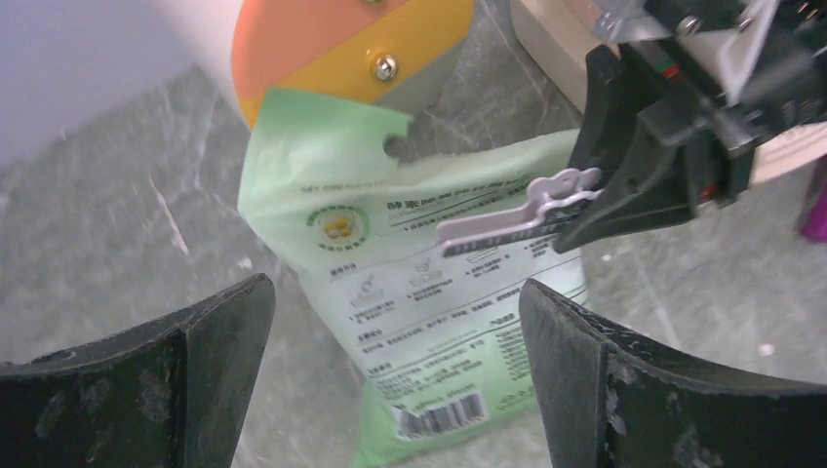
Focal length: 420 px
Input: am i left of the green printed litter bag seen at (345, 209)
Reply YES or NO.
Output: NO
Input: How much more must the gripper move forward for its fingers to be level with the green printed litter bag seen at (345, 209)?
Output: 13.8 centimeters
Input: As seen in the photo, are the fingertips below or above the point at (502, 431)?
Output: above
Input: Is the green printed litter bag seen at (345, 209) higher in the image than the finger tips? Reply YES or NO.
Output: YES
